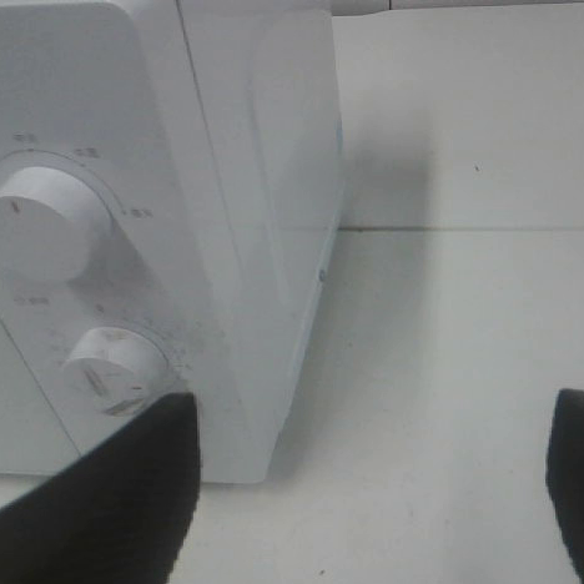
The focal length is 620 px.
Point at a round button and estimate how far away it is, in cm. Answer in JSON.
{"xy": [46, 223], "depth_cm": 20.0}
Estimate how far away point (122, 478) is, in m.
0.087
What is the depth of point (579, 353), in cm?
39.8
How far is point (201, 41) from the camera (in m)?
0.214
